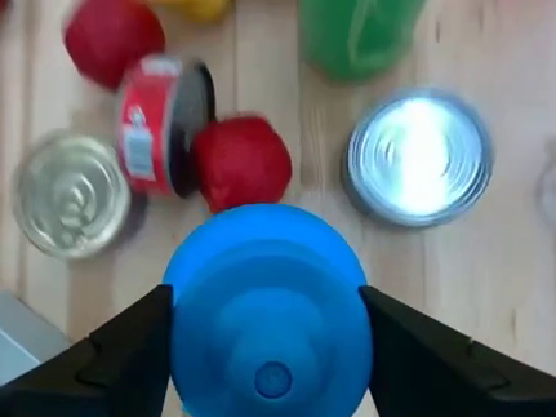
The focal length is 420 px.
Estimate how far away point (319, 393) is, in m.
0.085
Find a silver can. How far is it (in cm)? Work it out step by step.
Pixel: (418, 155)
Opposite edges: (345, 158), (492, 158)
Span in the image = 492 − 345 = 147 px
Real span ≈ 8.3 cm
Distance = focal length × real span / span in the image = 420 × 8.3 / 147 = 23.7 cm
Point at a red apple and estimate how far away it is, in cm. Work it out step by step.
Pixel: (240, 162)
Opposite edges: (196, 169), (288, 153)
Span in the image = √((288 − 196)² + (169 − 153)²) = 93 px
Real span ≈ 5.5 cm
Distance = focal length × real span / span in the image = 420 × 5.5 / 93 = 24.8 cm
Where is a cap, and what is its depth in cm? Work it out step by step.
Pixel: (270, 380)
Opposite edges: (172, 340), (367, 320)
Span in the image = √((367 − 172)² + (340 − 320)²) = 196 px
Real span ≈ 4.2 cm
Distance = focal length × real span / span in the image = 420 × 4.2 / 196 = 9.0 cm
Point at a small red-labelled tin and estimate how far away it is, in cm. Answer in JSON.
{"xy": [150, 127], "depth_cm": 22.6}
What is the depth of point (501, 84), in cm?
27.1
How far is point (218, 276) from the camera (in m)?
0.090
